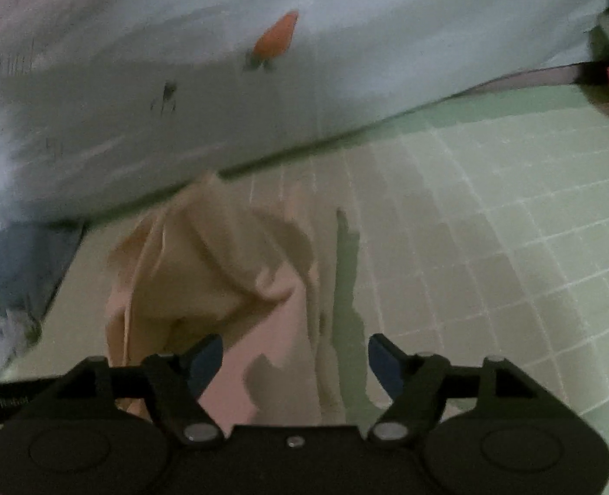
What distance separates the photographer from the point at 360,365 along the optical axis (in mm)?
205

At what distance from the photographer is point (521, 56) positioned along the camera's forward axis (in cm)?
31.6

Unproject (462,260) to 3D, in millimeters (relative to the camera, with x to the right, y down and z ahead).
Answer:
(123, 9, 231)

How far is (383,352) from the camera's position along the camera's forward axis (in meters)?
0.11

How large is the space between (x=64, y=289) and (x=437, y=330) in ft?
1.70

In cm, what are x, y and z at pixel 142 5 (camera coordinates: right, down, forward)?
(-15.3, -23.5, 21.6)

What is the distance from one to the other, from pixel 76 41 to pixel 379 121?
0.39m

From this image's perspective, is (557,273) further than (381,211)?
No

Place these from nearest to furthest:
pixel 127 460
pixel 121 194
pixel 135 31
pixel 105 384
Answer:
1. pixel 127 460
2. pixel 105 384
3. pixel 135 31
4. pixel 121 194

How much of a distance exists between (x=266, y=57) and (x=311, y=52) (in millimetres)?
46

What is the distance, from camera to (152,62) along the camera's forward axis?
0.27 metres

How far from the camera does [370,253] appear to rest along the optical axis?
0.867 ft

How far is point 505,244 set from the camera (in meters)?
0.23

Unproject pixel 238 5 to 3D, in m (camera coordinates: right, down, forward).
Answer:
(-0.061, -0.229, 0.237)

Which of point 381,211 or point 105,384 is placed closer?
point 105,384

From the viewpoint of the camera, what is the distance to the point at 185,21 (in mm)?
241

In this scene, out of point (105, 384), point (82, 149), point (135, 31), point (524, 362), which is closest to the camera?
point (105, 384)

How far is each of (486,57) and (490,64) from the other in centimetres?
1.8

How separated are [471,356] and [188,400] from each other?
183 millimetres

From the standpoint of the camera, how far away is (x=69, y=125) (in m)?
0.32

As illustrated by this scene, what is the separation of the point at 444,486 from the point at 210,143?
0.41 metres

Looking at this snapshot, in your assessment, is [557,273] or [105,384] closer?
[105,384]

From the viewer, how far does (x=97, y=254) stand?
1.425 feet
